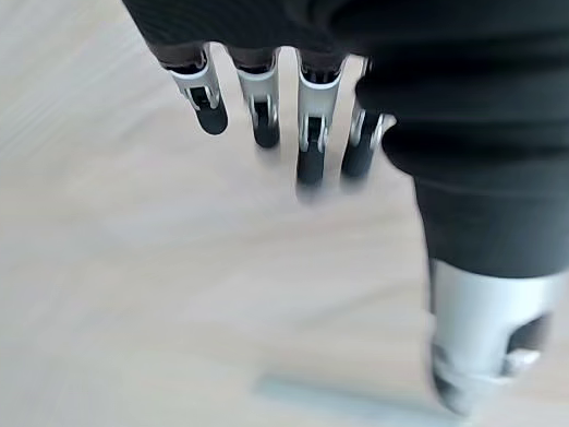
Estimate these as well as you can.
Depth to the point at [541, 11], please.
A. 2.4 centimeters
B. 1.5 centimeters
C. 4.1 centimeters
C.
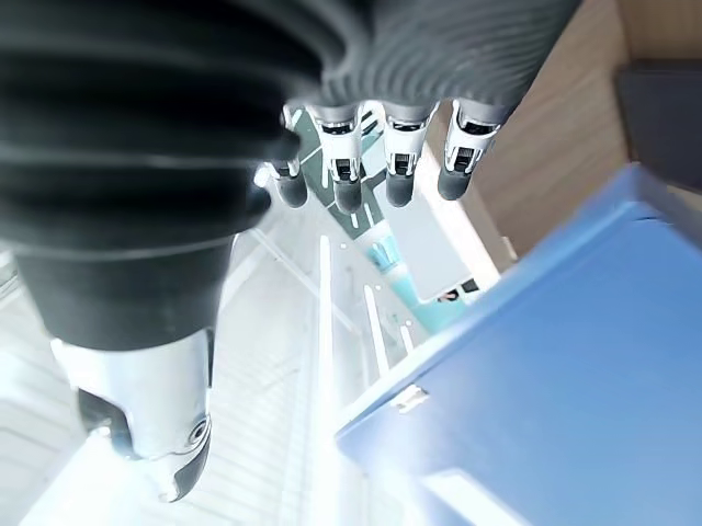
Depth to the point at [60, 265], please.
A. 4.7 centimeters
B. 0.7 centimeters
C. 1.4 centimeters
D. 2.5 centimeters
A.
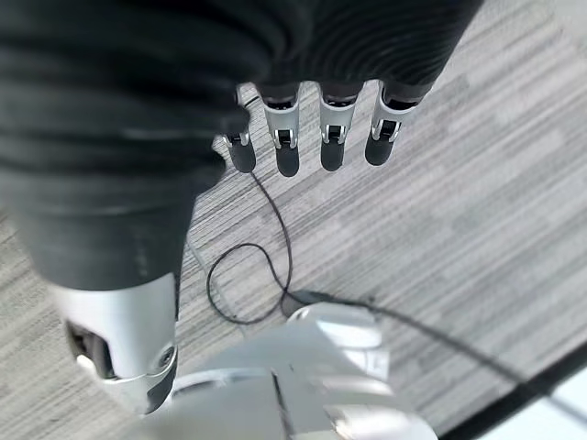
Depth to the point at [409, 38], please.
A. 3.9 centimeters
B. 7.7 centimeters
B.
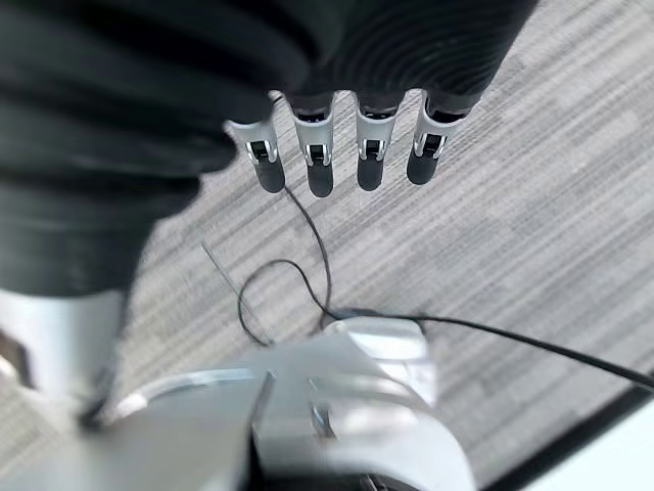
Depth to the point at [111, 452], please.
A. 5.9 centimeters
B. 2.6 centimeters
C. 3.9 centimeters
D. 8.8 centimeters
D.
